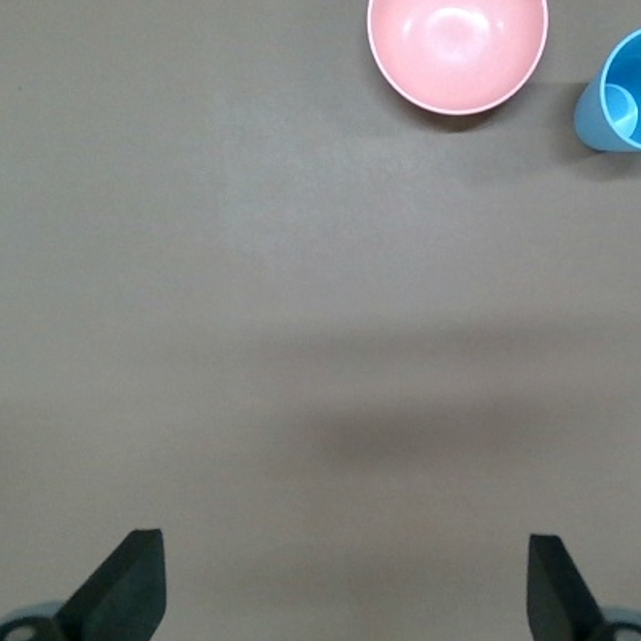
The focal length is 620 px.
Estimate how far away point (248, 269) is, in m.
0.535
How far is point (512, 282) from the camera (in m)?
0.541
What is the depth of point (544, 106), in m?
0.520
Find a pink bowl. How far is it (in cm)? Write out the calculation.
Position in the image: (457, 8)
Endpoints: (368, 25), (547, 25)
Size in the image = 547 - 368 = 179 px
Actual size: about 13.5 cm
Depth = focal length * actual size / size in the image = 620 * 13.5 / 179 = 46.8 cm
